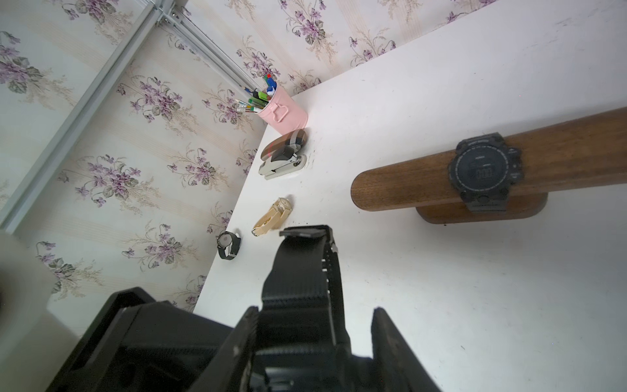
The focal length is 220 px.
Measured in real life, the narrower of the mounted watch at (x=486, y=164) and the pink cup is the mounted watch.
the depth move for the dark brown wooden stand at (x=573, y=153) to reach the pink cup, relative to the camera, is farther
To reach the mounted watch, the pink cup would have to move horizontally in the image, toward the right.
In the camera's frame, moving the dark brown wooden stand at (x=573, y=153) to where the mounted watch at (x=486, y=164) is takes 0.046 meters left, 0.005 meters down and 0.025 meters forward.
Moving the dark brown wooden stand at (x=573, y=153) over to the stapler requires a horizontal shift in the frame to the left.
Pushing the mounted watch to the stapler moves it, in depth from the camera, farther
